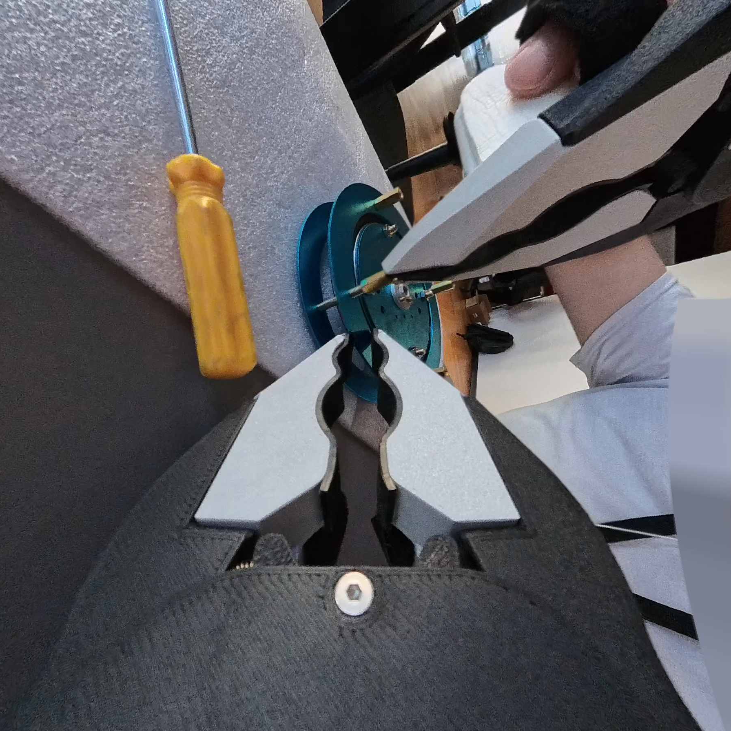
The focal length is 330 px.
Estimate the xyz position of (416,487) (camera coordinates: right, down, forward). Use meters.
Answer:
(0.011, 0.026, 0.070)

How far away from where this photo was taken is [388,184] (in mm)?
285

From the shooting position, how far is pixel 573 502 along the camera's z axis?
67 millimetres

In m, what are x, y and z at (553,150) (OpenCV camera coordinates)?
(0.052, -0.059, 0.091)

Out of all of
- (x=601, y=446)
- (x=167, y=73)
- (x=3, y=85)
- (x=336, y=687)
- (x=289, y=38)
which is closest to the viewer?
(x=336, y=687)

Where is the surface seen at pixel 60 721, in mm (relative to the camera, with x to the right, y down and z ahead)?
(-37, 43, 39)

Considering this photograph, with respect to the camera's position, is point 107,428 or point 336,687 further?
point 107,428

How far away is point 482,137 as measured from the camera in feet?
0.37

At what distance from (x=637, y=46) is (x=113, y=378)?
0.15 metres

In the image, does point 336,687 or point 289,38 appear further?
point 289,38

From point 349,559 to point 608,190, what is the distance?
18.1 cm

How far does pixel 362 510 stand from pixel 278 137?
0.617 feet

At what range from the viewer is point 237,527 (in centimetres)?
6.4

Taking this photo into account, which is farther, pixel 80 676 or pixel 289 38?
pixel 289 38

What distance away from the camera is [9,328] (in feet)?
0.23

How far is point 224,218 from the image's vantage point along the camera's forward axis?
102 millimetres

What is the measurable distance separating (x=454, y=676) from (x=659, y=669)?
0.03 meters

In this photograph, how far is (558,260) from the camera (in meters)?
0.14

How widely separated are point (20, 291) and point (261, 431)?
62mm

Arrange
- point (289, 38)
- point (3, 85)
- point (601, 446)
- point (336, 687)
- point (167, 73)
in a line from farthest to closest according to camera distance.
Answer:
point (601, 446), point (289, 38), point (167, 73), point (3, 85), point (336, 687)

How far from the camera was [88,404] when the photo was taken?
3.17 inches

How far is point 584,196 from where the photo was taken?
120 mm

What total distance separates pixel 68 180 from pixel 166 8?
0.08m
